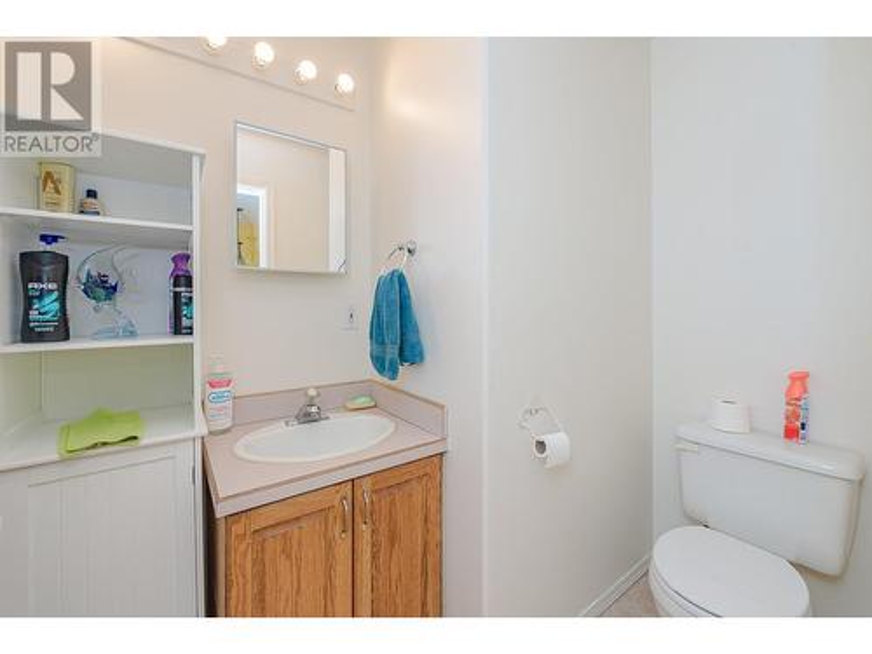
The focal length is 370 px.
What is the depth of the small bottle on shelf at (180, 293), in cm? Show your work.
Edges: (181, 252), (181, 335)
Real size ≈ 25.3 cm
Apparent size = 335 - 252 = 83 px
Depth = focal length * real size / apparent size = 370 * 25.3 / 83 = 112.8 cm
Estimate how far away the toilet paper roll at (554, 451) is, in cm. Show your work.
Edges: (533, 449), (570, 449)
Real size ≈ 11.6 cm
Apparent size = 570 - 533 = 37 px
Depth = focal length * real size / apparent size = 370 * 11.6 / 37 = 116.0 cm
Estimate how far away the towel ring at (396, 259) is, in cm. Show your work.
Edges: (379, 274), (417, 244)
Real size ≈ 18.8 cm
Apparent size = sqrt((417 - 379)^2 + (274 - 244)^2) = 48 px
Depth = focal length * real size / apparent size = 370 * 18.8 / 48 = 144.9 cm
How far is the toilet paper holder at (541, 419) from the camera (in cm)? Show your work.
Edges: (519, 425), (562, 425)
Real size ≈ 14.2 cm
Apparent size = 562 - 519 = 43 px
Depth = focal length * real size / apparent size = 370 * 14.2 / 43 = 122.2 cm
